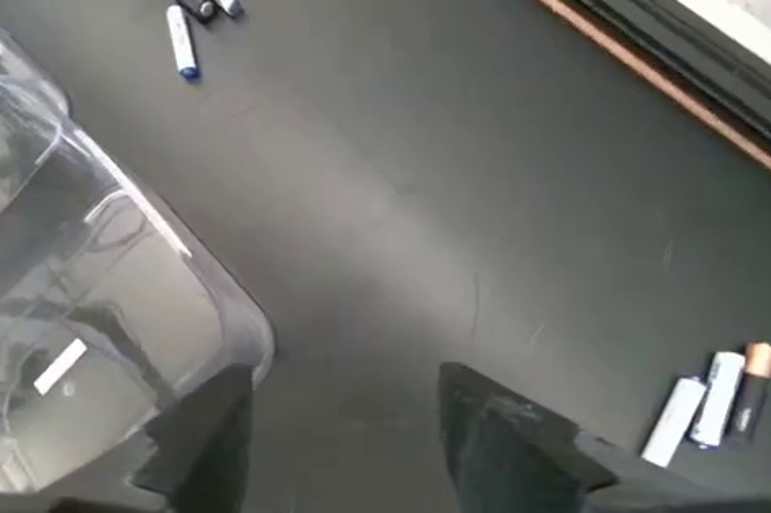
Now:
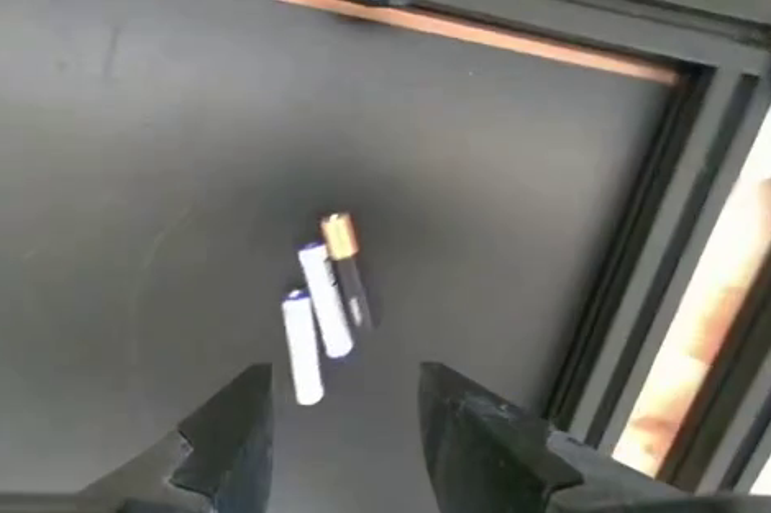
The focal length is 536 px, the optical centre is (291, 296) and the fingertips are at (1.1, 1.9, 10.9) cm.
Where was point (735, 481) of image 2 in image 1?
out of view
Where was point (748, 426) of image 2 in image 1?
out of view
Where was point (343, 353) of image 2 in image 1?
[707, 444]
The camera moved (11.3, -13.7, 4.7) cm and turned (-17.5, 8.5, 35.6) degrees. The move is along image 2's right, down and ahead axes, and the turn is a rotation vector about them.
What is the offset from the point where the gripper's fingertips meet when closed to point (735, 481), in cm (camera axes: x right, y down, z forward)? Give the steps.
Match in image 1: out of view, so can't triangulate
Depth ≈ 19.9 cm
Right of the camera ≈ 16.7 cm
Down from the camera ≈ 6.9 cm
From the fingertips = (right, down, depth) - fingertips = (16.7, 6.9, 19.9) - (1.1, 1.9, 10.9) = (15.6, 5.0, 9.0) cm
Would the fingertips close on that exact spot? no
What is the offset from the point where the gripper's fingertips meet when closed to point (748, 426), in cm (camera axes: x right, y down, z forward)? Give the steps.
Match in image 1: out of view, so can't triangulate
Depth ≈ 19.2 cm
Right of the camera ≈ 16.6 cm
Down from the camera ≈ 4.7 cm
From the fingertips = (right, down, depth) - fingertips = (16.6, 4.7, 19.2) - (1.1, 1.9, 10.9) = (15.5, 2.8, 8.3) cm
Would the fingertips close on that exact spot? no
